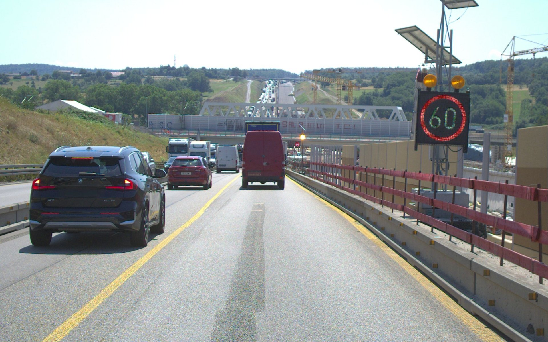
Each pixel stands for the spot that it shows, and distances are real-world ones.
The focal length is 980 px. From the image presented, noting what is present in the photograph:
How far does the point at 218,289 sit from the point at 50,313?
231 cm

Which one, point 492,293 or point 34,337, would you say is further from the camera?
point 492,293

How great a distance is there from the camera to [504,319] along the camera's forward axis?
8423 millimetres

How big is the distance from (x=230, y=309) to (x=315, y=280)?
2.42 meters

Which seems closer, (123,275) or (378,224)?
(123,275)

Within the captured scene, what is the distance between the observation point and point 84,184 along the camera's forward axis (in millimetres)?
14480

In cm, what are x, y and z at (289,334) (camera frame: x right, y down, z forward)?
(15, 140, 825)

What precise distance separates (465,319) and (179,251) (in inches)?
264

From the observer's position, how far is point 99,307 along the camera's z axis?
960 cm

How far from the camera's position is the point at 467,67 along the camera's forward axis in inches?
1008

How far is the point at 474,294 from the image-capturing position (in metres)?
9.69

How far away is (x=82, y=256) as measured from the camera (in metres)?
14.2

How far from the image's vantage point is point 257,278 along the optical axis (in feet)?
38.7

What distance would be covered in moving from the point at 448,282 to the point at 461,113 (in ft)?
48.6

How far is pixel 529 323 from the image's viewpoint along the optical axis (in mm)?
7759

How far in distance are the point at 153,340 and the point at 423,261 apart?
5.93m

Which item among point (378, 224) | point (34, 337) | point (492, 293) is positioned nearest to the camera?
point (34, 337)

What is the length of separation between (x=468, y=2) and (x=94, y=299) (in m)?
18.5

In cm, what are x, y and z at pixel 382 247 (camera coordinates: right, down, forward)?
(181, 131, 1609)

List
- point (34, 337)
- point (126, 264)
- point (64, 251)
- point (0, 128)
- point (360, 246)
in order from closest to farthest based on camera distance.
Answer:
point (34, 337) → point (126, 264) → point (64, 251) → point (360, 246) → point (0, 128)

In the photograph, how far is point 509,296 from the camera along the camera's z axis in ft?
27.8

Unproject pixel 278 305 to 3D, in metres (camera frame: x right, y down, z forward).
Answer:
(0.06, 1.37, 9.80)

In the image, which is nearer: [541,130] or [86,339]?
[86,339]
